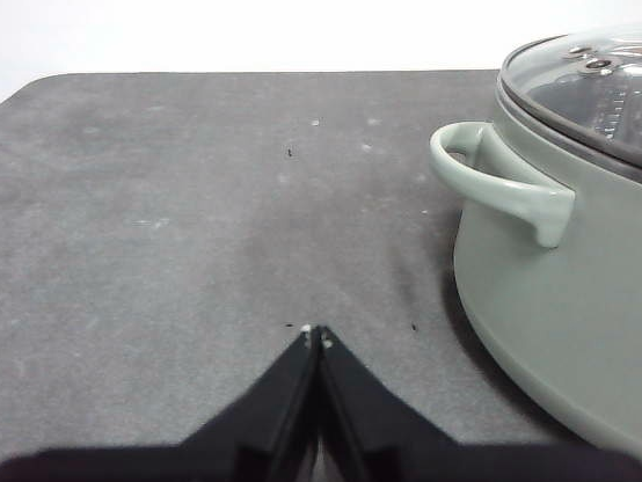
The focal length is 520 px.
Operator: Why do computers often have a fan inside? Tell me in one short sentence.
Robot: A fan moves air over hot parts like the processor to keep them from overheating.
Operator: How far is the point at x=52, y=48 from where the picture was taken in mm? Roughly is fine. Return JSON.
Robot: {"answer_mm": 707}
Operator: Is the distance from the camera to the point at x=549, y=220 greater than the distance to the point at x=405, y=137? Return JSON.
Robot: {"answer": false}
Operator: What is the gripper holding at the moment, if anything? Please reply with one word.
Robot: Nothing
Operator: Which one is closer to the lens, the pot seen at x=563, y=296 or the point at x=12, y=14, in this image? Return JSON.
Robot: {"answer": "pot seen at x=563, y=296"}
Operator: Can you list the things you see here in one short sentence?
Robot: I see a pale green pot with a clear lid, a grey tabletop with a few small specks, and the dark gripper at the bottom.
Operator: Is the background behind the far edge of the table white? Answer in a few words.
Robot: Yes, it's white.
